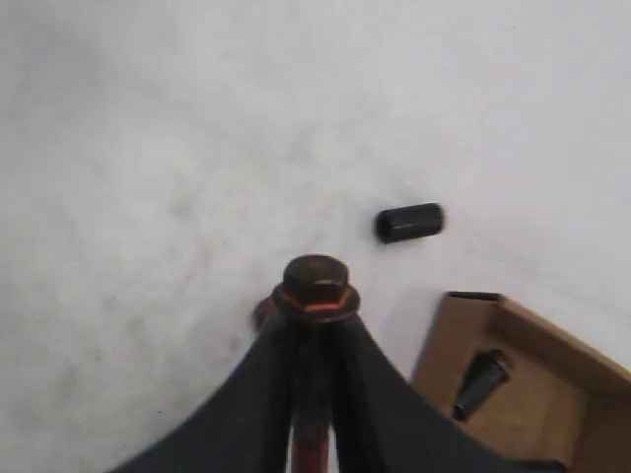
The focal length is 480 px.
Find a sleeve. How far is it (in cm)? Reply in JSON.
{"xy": [409, 223], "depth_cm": 24.2}
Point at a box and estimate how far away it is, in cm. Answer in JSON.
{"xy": [443, 360], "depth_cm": 24.7}
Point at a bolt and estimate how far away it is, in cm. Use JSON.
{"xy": [315, 284], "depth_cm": 10.0}
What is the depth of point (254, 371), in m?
0.087
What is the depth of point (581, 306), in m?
0.323
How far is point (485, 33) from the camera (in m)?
0.285
